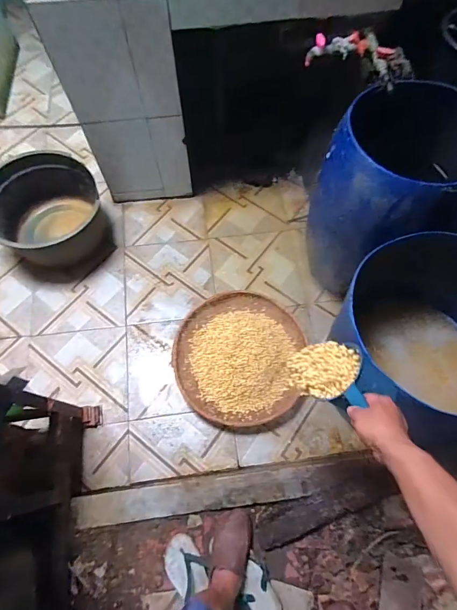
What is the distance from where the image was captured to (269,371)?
55.66 inches

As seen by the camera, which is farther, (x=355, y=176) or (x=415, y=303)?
(x=415, y=303)

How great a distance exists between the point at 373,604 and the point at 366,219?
1.131 meters

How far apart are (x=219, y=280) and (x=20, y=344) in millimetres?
886

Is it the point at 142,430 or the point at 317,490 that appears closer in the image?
the point at 317,490

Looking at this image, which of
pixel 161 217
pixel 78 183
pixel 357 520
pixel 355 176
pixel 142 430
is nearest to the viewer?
pixel 355 176

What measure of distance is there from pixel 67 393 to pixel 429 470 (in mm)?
1326

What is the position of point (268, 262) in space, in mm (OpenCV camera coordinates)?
(188, -203, 1703)

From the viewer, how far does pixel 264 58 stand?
146.8 cm

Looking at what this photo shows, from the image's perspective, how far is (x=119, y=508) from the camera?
1.169m

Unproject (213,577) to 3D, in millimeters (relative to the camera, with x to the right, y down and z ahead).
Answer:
(-45, 808, 1064)

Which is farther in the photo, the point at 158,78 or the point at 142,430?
the point at 142,430

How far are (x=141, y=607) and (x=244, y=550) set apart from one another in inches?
13.78

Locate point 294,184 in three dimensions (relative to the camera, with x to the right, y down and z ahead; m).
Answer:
(0.335, -0.606, 1.809)

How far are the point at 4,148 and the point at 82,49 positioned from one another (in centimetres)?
106.7

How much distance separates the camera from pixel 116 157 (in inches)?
61.02

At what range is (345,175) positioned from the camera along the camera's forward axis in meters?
1.058

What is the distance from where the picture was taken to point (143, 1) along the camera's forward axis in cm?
102.8

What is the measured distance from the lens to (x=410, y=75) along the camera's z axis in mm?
1139

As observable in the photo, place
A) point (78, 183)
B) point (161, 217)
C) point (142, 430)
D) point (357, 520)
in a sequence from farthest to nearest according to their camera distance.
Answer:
point (161, 217) > point (78, 183) > point (142, 430) > point (357, 520)

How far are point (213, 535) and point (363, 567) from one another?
0.465 metres

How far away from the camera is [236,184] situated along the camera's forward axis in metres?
1.912

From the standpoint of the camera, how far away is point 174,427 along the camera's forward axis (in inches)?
54.74
